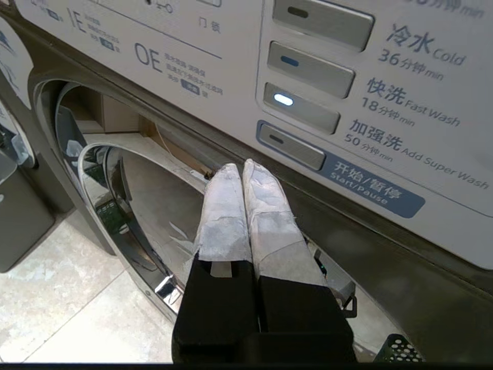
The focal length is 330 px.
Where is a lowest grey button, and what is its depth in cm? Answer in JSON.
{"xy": [280, 140], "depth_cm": 13.7}
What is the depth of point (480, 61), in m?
0.075
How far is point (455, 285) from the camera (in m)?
0.130
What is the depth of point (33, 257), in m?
1.081
